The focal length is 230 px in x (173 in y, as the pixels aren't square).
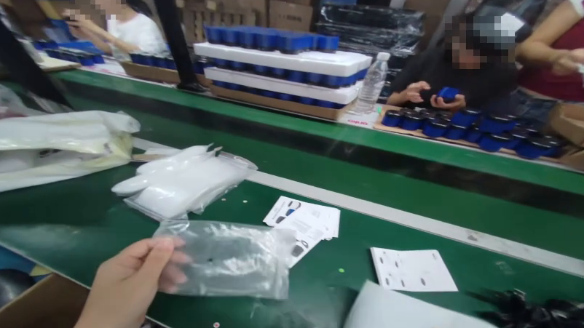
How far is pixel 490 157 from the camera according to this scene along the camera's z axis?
64.0 centimetres

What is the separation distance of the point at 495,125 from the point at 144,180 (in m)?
0.858

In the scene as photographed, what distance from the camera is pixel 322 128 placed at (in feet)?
2.494

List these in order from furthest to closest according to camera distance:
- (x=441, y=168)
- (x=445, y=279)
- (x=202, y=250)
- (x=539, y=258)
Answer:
(x=441, y=168) → (x=539, y=258) → (x=445, y=279) → (x=202, y=250)

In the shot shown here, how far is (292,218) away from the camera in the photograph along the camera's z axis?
0.362m

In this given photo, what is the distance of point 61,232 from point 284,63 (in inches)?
27.84

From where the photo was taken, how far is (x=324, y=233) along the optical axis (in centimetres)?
33.7

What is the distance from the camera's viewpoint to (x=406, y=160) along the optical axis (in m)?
1.092

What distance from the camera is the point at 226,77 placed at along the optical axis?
0.853m

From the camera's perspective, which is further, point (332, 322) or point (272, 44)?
point (272, 44)

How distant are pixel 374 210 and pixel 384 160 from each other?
74.1 cm

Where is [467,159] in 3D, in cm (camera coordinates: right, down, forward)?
(50.0, -1.4, 64.0)

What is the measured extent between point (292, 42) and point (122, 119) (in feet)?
1.752

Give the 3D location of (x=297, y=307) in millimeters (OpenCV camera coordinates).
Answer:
(7, 233, 249)

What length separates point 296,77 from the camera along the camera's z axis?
76.3cm

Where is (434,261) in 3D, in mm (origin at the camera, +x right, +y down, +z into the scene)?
(210, 190, 304)

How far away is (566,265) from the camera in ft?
1.031

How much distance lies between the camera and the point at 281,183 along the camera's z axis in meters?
0.470

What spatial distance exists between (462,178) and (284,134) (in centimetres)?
95.9

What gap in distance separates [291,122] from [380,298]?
68.0 cm

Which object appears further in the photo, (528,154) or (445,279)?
(528,154)

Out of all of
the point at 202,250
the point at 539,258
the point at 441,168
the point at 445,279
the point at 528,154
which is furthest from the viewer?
the point at 441,168

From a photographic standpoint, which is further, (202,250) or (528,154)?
(528,154)
